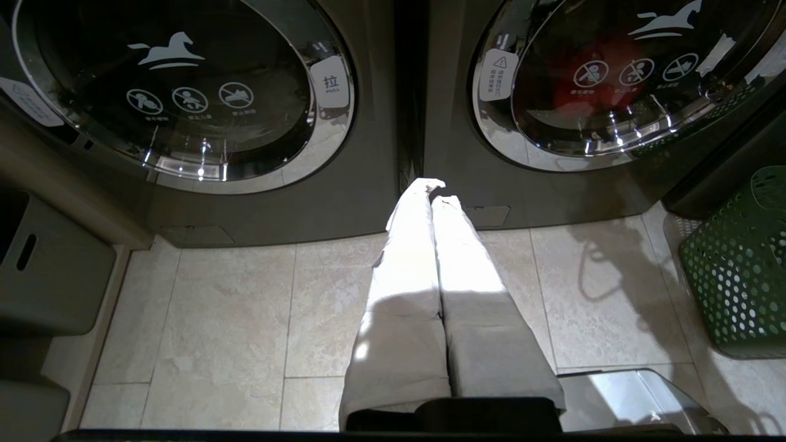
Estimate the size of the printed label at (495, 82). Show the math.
Real size ≈ 8.9 cm
Opposite edges: (491, 101), (503, 50)
Size in the image = sqrt((503 - 491)^2 + (101 - 50)^2) = 52 px
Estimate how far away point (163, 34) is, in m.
0.56
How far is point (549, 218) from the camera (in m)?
1.12
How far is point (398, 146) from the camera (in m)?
0.89
